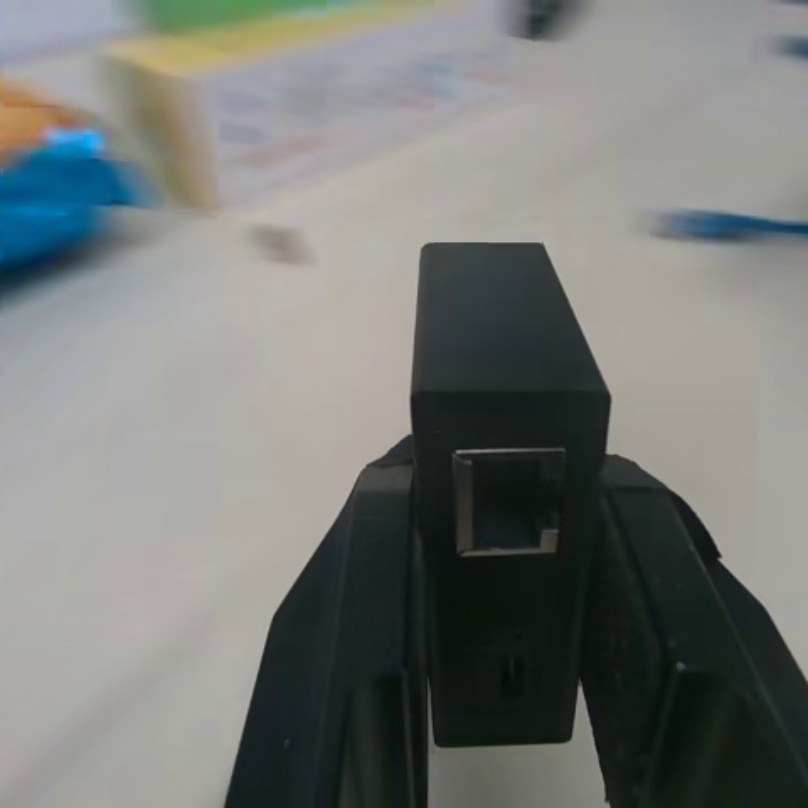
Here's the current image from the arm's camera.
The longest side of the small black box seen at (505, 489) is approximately 7.0 centimetres.
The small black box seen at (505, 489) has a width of 1.9 centimetres.
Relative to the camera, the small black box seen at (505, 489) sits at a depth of 6.9 centimetres.
